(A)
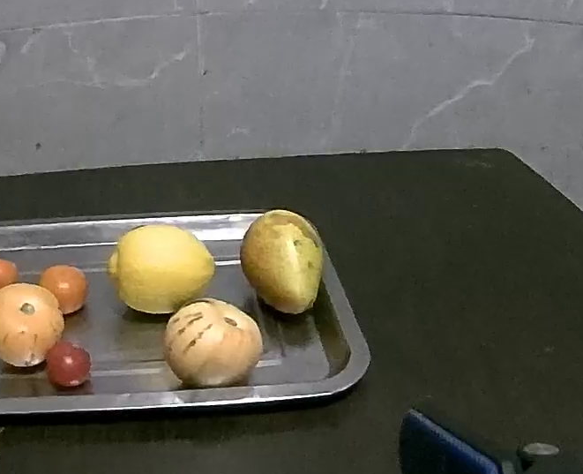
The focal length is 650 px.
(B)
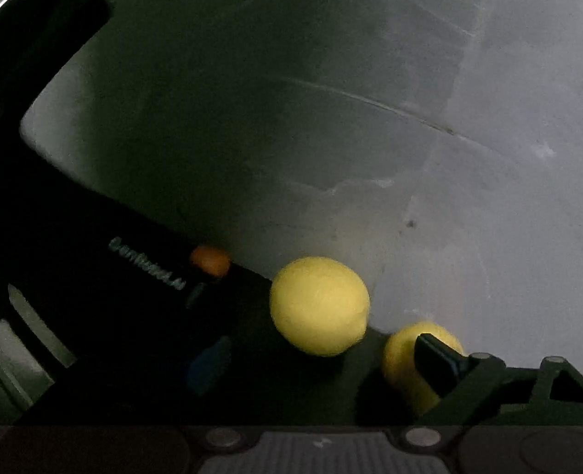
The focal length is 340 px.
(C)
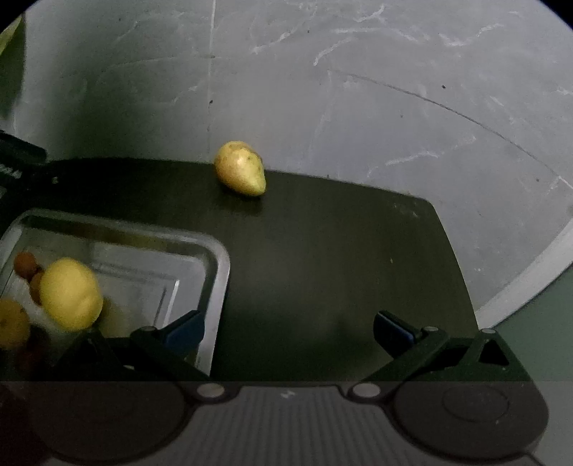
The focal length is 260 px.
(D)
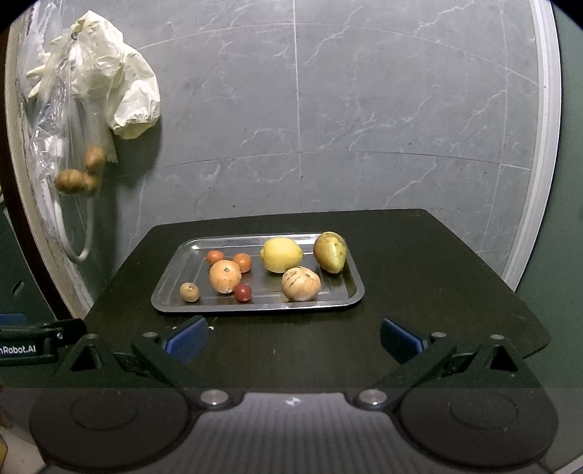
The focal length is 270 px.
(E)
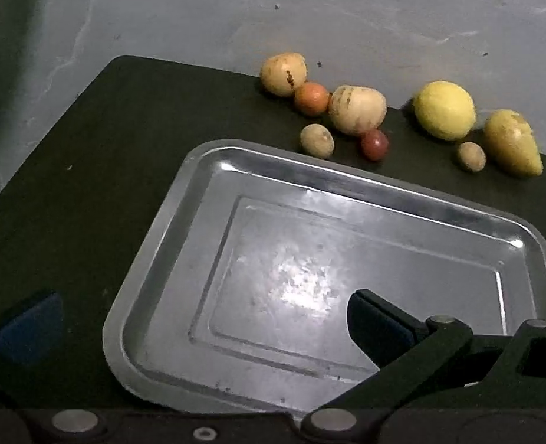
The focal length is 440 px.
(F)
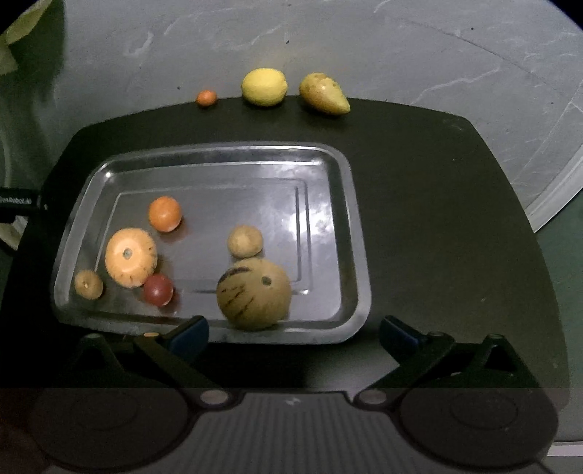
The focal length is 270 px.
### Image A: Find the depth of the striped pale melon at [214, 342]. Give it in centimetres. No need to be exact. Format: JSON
{"estimate_cm": 31}

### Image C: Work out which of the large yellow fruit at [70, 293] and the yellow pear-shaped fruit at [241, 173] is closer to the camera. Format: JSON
{"estimate": "large yellow fruit"}

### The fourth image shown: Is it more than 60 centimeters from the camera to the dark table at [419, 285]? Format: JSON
{"estimate": false}

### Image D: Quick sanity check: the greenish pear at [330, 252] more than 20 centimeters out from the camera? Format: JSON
{"estimate": true}

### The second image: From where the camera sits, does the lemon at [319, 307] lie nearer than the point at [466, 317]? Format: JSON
{"estimate": true}

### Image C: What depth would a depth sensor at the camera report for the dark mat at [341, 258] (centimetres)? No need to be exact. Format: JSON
{"estimate_cm": 26}

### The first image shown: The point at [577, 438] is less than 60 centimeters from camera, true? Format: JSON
{"estimate": true}

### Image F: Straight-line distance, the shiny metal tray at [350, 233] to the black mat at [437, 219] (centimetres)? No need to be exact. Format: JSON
{"estimate_cm": 11}

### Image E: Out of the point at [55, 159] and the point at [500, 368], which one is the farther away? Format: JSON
{"estimate": "point at [55, 159]"}

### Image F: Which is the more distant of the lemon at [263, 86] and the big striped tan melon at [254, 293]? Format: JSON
{"estimate": "lemon"}

